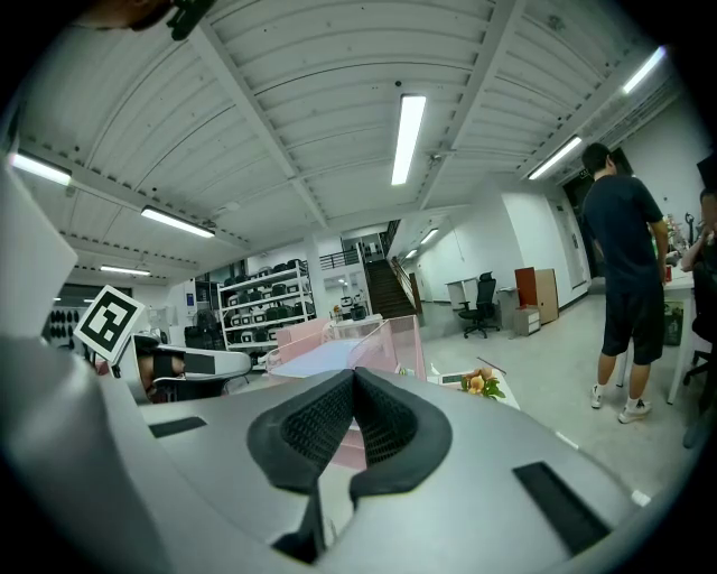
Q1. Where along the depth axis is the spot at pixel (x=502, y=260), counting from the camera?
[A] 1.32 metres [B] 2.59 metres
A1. B

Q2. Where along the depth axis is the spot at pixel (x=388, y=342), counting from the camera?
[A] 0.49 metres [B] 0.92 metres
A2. A

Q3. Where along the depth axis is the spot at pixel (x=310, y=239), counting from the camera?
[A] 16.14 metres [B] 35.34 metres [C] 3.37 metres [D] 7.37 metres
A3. C

